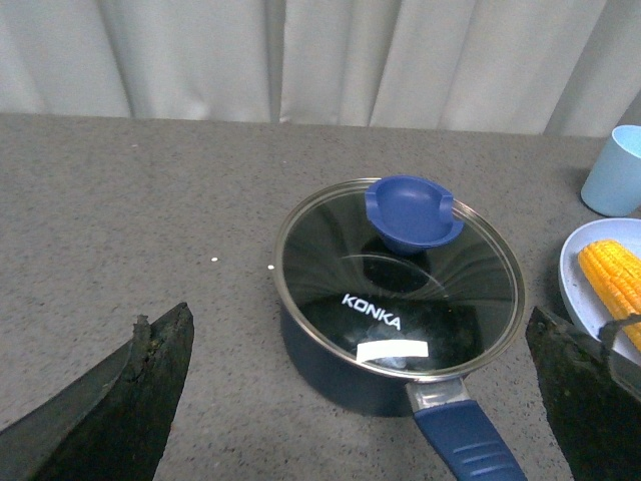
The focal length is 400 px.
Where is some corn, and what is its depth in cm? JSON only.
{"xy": [611, 268], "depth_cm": 34.4}
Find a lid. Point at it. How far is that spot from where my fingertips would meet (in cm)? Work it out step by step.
Where the fingertips would meet: at (360, 319), depth: about 10.2 cm
Lid: at (375, 301), depth: about 24.3 cm
Forward = object depth - fingertip depth = 24.3 - 10.2 = 14.1 cm
Right of the fingertips: about 2.3 cm
Down from the fingertips: about 1.4 cm
Straight-line distance = sqrt(forward^2 + right^2 + down^2) = sqrt(14.1^2 + 2.3^2 + 1.4^2) = 14.4 cm
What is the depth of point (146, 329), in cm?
8.6
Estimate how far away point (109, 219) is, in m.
0.395
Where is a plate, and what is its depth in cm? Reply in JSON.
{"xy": [591, 313], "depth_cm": 35.1}
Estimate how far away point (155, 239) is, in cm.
38.2
